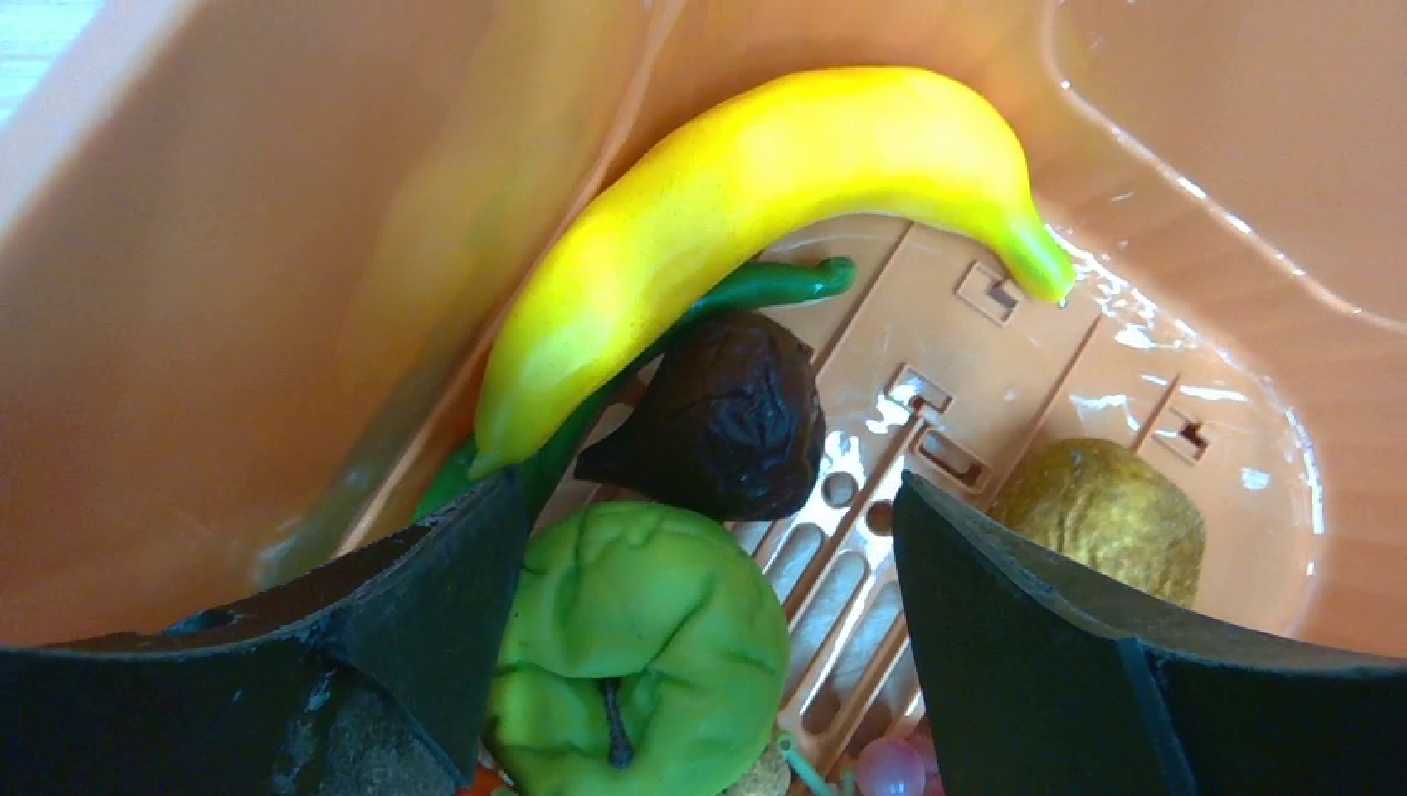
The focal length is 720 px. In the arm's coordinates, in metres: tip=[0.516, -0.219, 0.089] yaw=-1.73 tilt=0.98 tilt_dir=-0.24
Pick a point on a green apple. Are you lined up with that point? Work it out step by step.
Green apple: at (637, 640)
Going straight down, the gripper lands at: (701, 486)
Offset right in the image ≈ -0.013 m
Offset up in the image ≈ -0.030 m
Image right, in the arm's axes = (cos(yaw), sin(yaw)) = (cos(-1.73), sin(-1.73)) = (-0.159, -0.987)
Image up, in the arm's axes = (-sin(yaw), cos(yaw)) = (0.987, -0.159)
Move = offset right × image right + offset up × image up = -0.013 × (-0.159, -0.987) + (-0.030) × (0.987, -0.159) = (-0.028, 0.018) m
Goal = tip + move = (0.516, -0.219) + (-0.028, 0.018) = (0.488, -0.201) m
Distance to move = √((-0.028)² + 0.018²) = 0.033 m
Lined up (within 0.02 m)? 0.033 ≥ 0.02, so no
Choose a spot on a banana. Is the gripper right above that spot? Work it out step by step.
Banana: at (747, 183)
Going straight down, the gripper lands at: (701, 486)
Offset right in the image ≈ 0.010 m
Offset up in the image ≈ 0.071 m
Image right, in the arm's axes = (cos(yaw), sin(yaw)) = (cos(-1.73), sin(-1.73)) = (-0.159, -0.987)
Image up, in the arm's axes = (-sin(yaw), cos(yaw)) = (0.987, -0.159)
Move = offset right × image right + offset up × image up = 0.010 × (-0.159, -0.987) + 0.071 × (0.987, -0.159) = (0.068, -0.021) m
Goal = tip + move = (0.516, -0.219) + (0.068, -0.021) = (0.584, -0.240) m
Distance to move = √(0.068² + (-0.021)²) = 0.071 m
Lined up (within 0.02 m)? 0.071 ≥ 0.02, so no
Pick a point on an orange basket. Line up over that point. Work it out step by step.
Orange basket: at (201, 251)
Going straight down, the gripper lands at: (701, 486)
Offset right in the image ≈ -0.083 m
Offset up in the image ≈ 0.036 m
Image right, in the arm's axes = (cos(yaw), sin(yaw)) = (cos(-1.73), sin(-1.73)) = (-0.159, -0.987)
Image up, in the arm's axes = (-sin(yaw), cos(yaw)) = (0.987, -0.159)
Move = offset right × image right + offset up × image up = -0.083 × (-0.159, -0.987) + 0.036 × (0.987, -0.159) = (0.049, 0.076) m
Goal = tip + move = (0.516, -0.219) + (0.049, 0.076) = (0.565, -0.143) m
Distance to move = √(0.049² + 0.076²) = 0.090 m
Lined up already (within 0.02 m)? 0.090 ≥ 0.02, so no
